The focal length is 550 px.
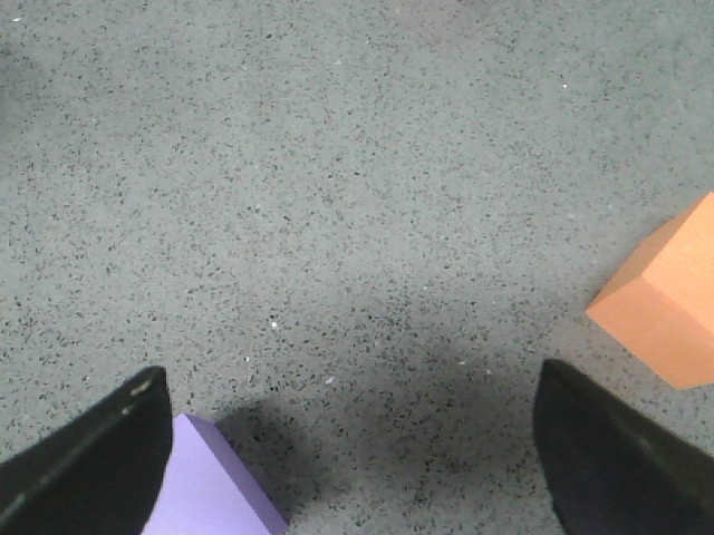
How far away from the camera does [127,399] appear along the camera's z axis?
0.10 meters

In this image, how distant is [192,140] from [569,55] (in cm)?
24.8

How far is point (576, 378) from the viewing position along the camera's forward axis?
0.343ft

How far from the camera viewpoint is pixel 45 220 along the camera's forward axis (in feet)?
1.00

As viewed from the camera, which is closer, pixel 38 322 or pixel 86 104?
pixel 38 322

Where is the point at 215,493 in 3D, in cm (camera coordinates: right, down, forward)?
(-5.0, 8.7, 20.3)

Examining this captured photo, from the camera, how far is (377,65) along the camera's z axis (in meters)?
0.35

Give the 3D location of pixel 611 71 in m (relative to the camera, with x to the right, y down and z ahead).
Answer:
(0.168, -0.119, 0.360)

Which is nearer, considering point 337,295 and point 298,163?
point 337,295

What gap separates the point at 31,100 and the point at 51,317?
0.14 meters

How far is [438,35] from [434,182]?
0.363 feet

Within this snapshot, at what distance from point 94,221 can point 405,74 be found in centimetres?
20.7

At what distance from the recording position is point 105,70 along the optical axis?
0.34 meters

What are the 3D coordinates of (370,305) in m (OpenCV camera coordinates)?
(0.009, 0.027, 0.295)

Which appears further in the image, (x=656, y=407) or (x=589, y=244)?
(x=589, y=244)

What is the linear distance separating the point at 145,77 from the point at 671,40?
345 millimetres

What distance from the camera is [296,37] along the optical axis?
1.177ft

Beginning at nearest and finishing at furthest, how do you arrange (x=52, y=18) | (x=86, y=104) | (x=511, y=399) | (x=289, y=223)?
(x=511, y=399) < (x=289, y=223) < (x=86, y=104) < (x=52, y=18)

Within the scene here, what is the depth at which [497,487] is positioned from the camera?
0.869 feet

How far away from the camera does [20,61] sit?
342 mm

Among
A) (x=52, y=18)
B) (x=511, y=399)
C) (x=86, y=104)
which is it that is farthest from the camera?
(x=52, y=18)

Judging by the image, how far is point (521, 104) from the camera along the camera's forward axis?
348 millimetres

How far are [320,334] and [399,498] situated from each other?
8.7 cm
